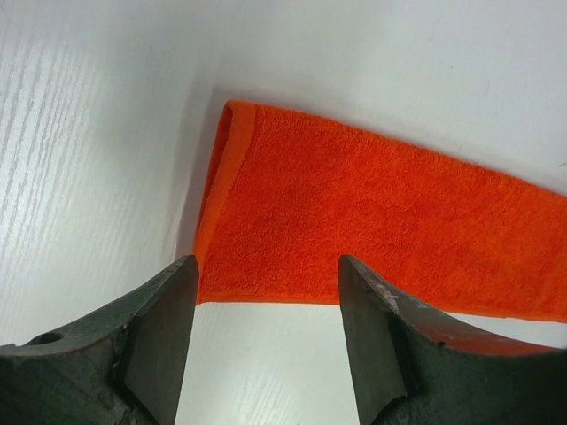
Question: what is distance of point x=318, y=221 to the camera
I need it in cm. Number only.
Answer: 25.2

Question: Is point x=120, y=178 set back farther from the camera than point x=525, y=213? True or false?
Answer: False

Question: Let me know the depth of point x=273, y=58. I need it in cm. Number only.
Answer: 21.0

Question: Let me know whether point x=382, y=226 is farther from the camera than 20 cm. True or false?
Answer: True

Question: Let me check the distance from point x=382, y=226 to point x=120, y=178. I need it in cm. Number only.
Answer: 17.5

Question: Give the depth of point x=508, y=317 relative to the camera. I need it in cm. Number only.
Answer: 37.4

